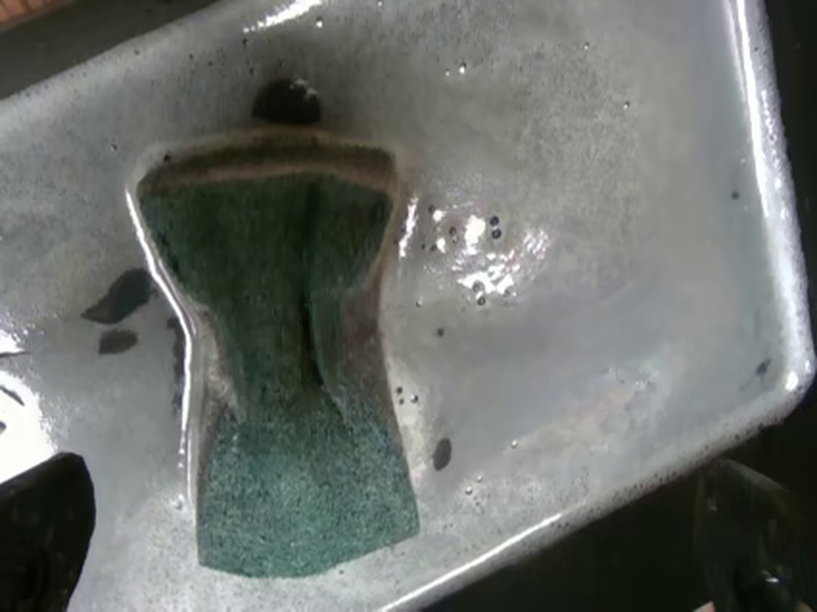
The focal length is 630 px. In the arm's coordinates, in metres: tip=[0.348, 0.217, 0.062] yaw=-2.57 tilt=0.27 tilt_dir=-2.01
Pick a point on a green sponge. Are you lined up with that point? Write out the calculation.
Green sponge: pixel (288, 361)
Where the gripper would land: (333, 329)
Offset right in the image ~ -0.012 m
Offset up in the image ~ 0.000 m
Image right, in the arm's axes = (cos(yaw), sin(yaw)) = (cos(-2.57), sin(-2.57)) = (-0.841, -0.541)
Image up, in the arm's axes = (-sin(yaw), cos(yaw)) = (0.541, -0.841)
Move = offset right * image right + offset up * image up = -0.012 * (-0.841, -0.541) + 0.000 * (0.541, -0.841) = (0.010, 0.006) m
Goal = tip + move = (0.348, 0.217) + (0.010, 0.006) = (0.358, 0.223) m
Distance to move = sqrt(0.010**2 + 0.006**2) = 0.012 m
Lined up (within 0.02 m)? 0.012 < 0.02, so yes
